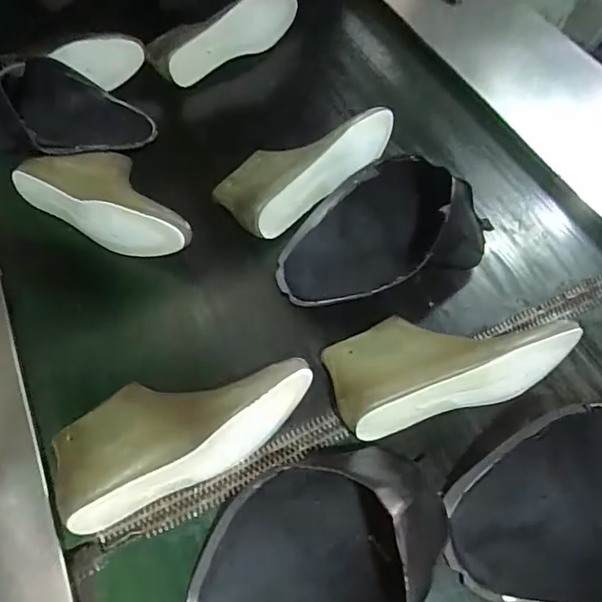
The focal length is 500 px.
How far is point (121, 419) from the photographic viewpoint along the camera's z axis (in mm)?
540

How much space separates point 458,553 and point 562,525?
0.11m

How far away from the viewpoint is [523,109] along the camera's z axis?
1.17 meters

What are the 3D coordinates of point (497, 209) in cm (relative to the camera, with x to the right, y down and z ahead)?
(31.8, -14.8, 80.8)

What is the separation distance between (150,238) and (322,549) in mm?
432

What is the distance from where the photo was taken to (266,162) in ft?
2.44

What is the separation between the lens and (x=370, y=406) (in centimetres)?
52.3

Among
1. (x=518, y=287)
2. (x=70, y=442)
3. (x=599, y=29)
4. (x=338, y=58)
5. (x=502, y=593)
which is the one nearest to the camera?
(x=502, y=593)

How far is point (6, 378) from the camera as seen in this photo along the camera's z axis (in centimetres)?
142.6

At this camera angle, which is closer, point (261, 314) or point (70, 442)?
point (70, 442)

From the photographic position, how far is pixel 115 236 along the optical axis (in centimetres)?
68.1

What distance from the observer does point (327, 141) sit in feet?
2.27

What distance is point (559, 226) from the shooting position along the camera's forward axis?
78.4cm

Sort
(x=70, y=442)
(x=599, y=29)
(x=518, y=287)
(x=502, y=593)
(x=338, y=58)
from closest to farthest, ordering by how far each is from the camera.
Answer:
(x=502, y=593)
(x=70, y=442)
(x=518, y=287)
(x=338, y=58)
(x=599, y=29)

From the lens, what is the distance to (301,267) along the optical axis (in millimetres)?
706

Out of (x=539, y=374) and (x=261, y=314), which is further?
(x=261, y=314)

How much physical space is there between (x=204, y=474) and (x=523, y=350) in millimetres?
364

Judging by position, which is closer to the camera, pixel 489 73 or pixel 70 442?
pixel 70 442

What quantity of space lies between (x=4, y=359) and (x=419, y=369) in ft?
4.33

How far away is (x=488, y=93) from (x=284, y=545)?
3.480 ft

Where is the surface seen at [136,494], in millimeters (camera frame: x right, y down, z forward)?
(-166, 196, 505)

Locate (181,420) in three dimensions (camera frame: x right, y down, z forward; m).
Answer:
(-0.124, 0.124, 0.517)

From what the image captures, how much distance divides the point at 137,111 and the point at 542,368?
780mm
